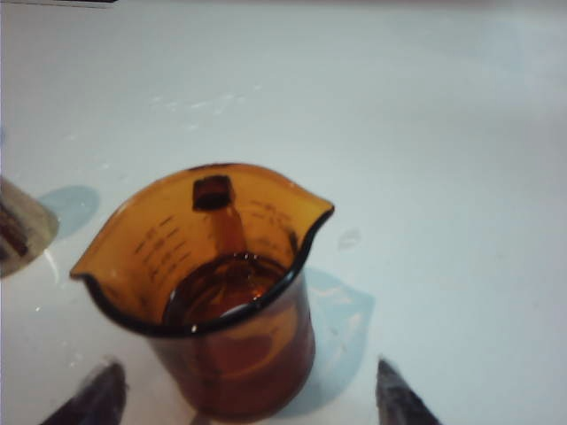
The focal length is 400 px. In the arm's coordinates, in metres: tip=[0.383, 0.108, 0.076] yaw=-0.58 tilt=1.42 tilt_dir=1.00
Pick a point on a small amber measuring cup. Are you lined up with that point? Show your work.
Small amber measuring cup: pixel (239, 362)
Where the gripper would land if lowered vertically: (250, 367)
Error right in the picture ≈ -0.005 m
Error up in the picture ≈ 0.008 m
Picture right, in the arm's axes = (cos(yaw), sin(yaw)) = (cos(-0.58), sin(-0.58)) = (0.836, -0.548)
Picture up, in the arm's axes = (-sin(yaw), cos(yaw)) = (0.548, 0.836)
Move = error right × picture right + error up × picture up = -0.005 × (0.836, -0.548) + 0.008 × (0.548, 0.836) = (0.000, 0.009) m
New position = tip + move = (0.383, 0.108) + (0.000, 0.009) = (0.383, 0.117) m
Length of the move = √(0.000² + 0.009²) = 0.009 m
Lined up (within 0.02 m)? 0.009 < 0.02, so yes
